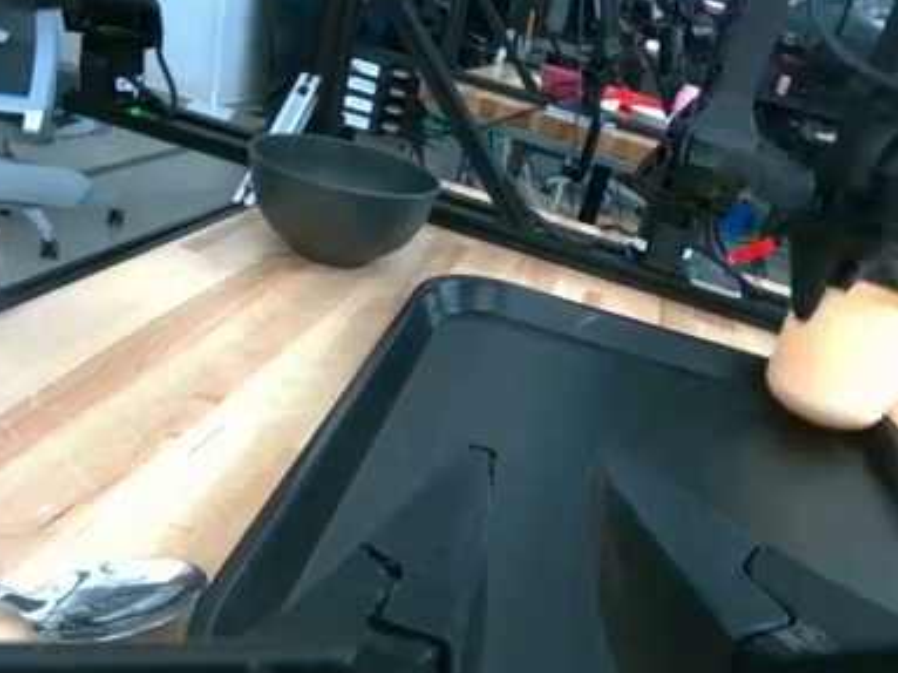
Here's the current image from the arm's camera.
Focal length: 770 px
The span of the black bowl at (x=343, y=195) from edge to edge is 12.9 centimetres.
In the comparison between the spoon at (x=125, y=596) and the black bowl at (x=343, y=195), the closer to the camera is the spoon.
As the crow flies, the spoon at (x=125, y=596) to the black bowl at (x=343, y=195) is 35.1 centimetres.
